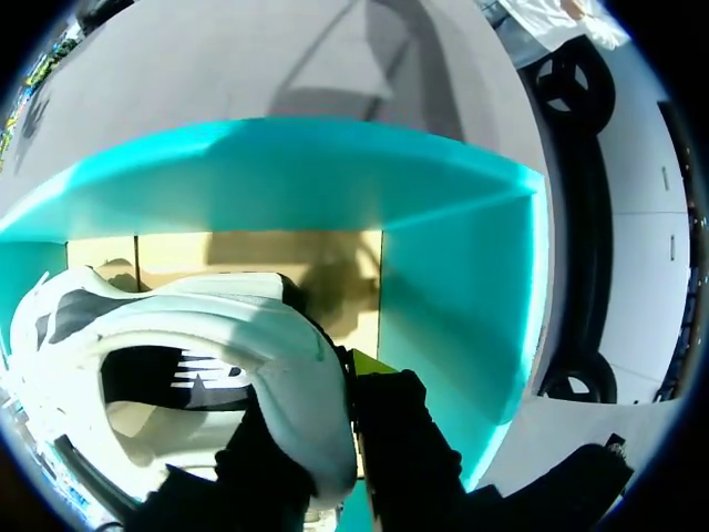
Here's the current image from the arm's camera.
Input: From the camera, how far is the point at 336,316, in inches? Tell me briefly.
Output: Looking through the camera, the point at 336,316 is about 7.0 inches away.
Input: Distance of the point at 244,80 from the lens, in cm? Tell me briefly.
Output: The distance between the lens and the point at 244,80 is 15.4 centimeters.
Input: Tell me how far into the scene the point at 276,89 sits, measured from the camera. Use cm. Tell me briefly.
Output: The camera is separated from the point at 276,89 by 16.1 centimeters.
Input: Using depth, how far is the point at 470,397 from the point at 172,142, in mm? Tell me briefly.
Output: The estimated distance from the point at 172,142 to the point at 470,397 is 118 millimeters.
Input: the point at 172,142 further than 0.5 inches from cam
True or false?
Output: True
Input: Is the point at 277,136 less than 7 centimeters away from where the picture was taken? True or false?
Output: True
